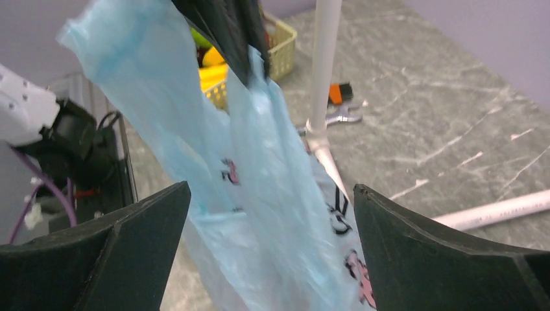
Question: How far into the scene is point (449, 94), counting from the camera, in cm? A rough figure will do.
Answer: 53

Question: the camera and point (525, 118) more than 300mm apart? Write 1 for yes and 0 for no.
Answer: 1

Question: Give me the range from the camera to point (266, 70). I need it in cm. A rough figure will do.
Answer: 13

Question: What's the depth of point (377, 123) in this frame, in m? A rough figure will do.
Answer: 0.50

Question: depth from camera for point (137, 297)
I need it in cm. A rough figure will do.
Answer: 10

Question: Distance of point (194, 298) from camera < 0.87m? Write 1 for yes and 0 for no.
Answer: 1

